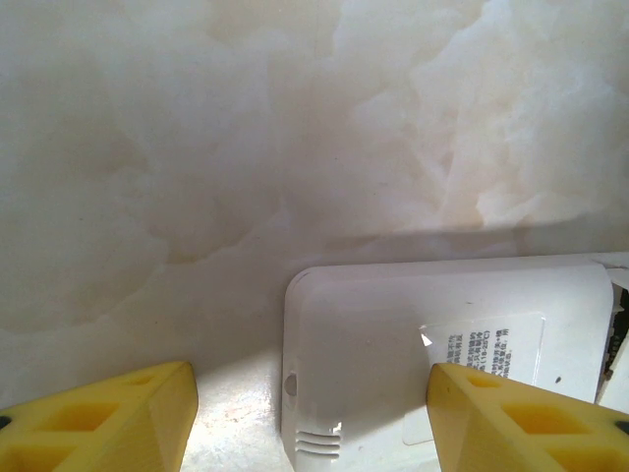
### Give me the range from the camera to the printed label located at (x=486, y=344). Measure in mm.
98 millimeters

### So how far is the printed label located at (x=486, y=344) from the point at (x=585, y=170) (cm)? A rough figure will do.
7 centimeters

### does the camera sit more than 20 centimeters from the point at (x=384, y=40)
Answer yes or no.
no

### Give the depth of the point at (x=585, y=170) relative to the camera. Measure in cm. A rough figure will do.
12 centimeters

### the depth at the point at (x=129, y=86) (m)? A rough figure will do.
0.08 meters

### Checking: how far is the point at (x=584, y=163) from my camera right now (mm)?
122 millimeters

